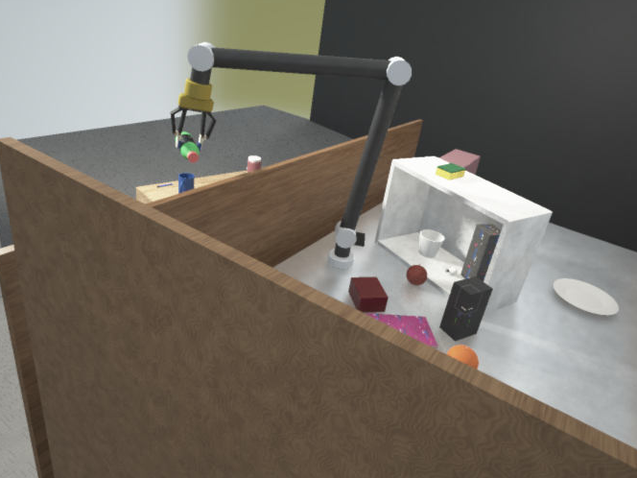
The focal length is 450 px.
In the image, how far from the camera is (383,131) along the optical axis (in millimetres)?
1310

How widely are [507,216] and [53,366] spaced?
1114mm

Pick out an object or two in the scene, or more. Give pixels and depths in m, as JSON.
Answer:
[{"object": "box", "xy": [465, 307], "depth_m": 1.205}, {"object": "plate", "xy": [585, 297], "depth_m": 1.559}, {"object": "sponge", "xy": [450, 171], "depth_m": 1.436}, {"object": "cup", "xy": [430, 246], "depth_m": 1.600}]

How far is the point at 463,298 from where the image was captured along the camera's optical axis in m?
1.21

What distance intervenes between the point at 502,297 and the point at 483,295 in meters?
0.22

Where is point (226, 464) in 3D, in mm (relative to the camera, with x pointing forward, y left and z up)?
(617, 119, -296)

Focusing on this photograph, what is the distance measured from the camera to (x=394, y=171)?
1.57 metres

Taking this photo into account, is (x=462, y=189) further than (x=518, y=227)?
Yes

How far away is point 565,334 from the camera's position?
135.5 centimetres

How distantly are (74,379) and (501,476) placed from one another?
713mm

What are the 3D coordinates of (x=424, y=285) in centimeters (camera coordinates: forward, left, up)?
(149.3, -35.4, -15.3)

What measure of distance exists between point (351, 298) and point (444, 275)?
372mm

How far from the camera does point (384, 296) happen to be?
51.68 inches

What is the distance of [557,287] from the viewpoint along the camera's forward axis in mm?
1575

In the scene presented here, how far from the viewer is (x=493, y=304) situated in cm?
139.1

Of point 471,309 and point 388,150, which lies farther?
point 388,150

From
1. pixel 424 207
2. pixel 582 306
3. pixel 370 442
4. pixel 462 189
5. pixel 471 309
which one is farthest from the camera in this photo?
pixel 424 207

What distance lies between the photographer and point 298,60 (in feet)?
4.02
